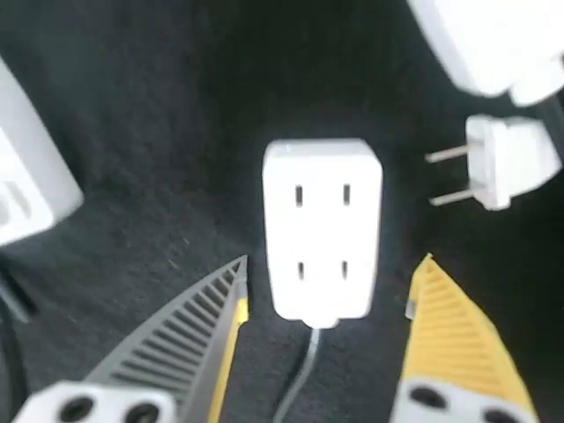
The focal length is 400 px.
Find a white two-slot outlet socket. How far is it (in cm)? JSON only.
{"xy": [322, 184], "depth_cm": 10.1}
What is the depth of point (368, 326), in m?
0.140
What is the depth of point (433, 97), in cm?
11.0
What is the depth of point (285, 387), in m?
0.153
